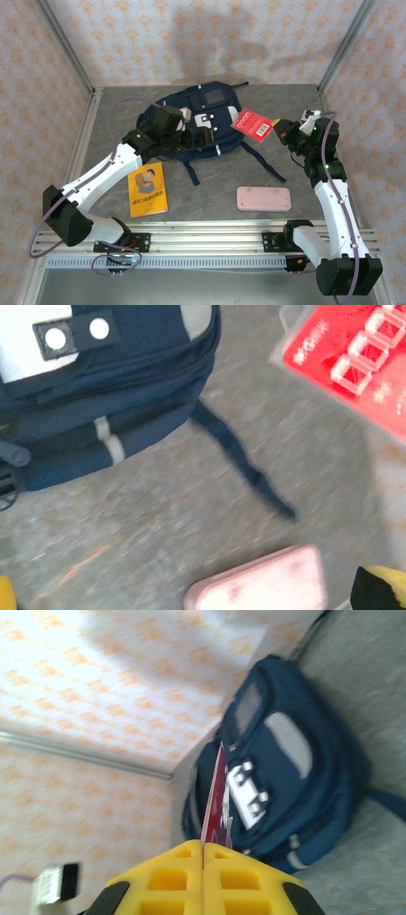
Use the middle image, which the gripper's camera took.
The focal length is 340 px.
gripper approach distance the pink flat case near (256,605): 20.1 cm
sideways alignment to the pink flat case near (256,605): 8.3 cm to the right
Aim at the pink flat case near (256,605) image vertical direction: down
